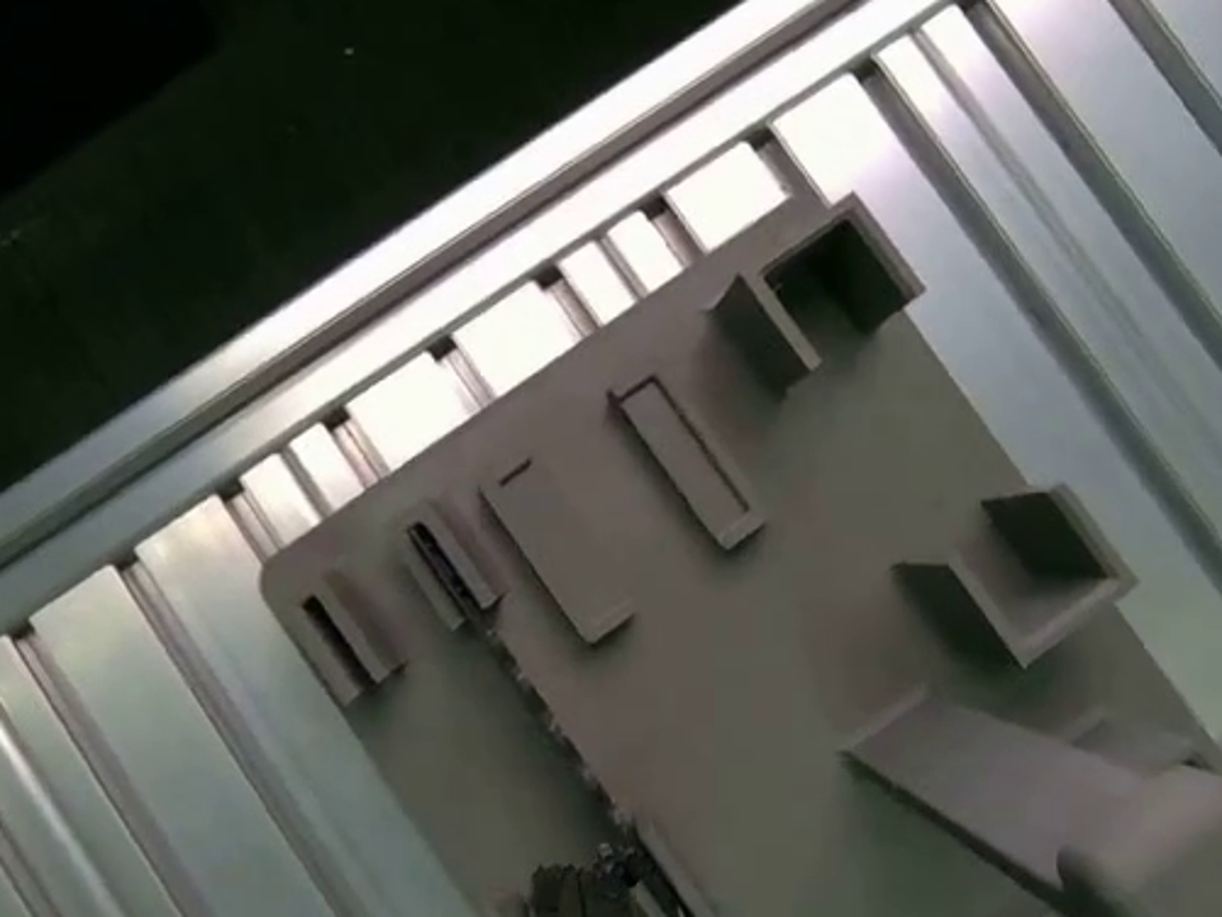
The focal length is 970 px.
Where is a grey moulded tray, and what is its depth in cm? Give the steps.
Pixel: (620, 613)
Edges: (457, 874), (1023, 482)
Size in the image = √((1023 − 457)² + (874 − 482)²) = 688 px
True size ≈ 20.4 cm
Depth = focal length × true size / size in the image = 970 × 20.4 / 688 = 28.8 cm
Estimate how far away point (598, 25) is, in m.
1.149
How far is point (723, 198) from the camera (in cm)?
30.0
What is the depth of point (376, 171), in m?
1.141
